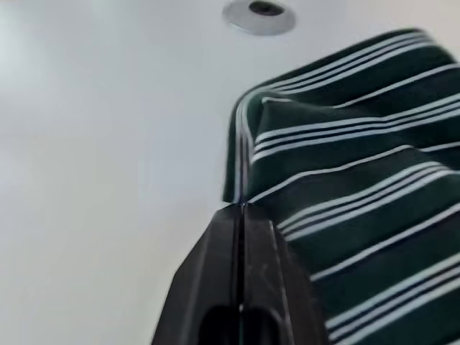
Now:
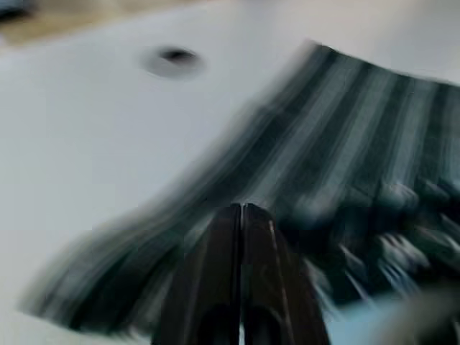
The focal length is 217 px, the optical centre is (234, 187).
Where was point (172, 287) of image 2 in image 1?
on the gripper
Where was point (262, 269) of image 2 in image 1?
on the gripper
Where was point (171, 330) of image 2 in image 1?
on the gripper
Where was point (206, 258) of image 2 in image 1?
on the gripper
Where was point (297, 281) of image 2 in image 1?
on the gripper
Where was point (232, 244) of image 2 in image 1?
on the gripper
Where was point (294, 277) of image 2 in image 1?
on the gripper
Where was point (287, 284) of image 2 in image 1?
on the gripper
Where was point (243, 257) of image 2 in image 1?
on the gripper
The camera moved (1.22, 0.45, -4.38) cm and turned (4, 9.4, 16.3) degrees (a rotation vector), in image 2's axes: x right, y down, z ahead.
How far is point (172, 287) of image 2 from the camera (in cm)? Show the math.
Match in image 1: it moves with the camera, so can't triangulate
Estimated depth ≈ 5.8 cm
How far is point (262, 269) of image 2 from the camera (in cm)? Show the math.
Match in image 1: it moves with the camera, so can't triangulate
Estimated depth ≈ 5.8 cm
